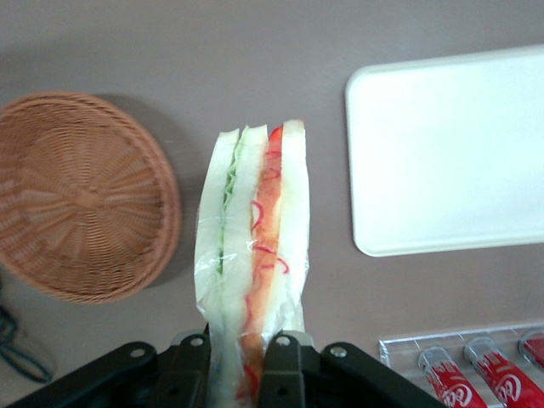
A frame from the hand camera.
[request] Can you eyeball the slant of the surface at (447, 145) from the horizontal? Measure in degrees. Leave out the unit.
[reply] 1
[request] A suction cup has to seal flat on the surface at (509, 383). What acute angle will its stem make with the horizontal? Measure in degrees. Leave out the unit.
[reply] 19
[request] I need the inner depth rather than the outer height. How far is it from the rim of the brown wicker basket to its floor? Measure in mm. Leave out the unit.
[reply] 43
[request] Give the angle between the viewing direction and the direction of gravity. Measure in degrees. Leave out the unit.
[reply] 13
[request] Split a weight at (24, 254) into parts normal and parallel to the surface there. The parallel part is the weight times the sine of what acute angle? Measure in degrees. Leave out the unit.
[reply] 49
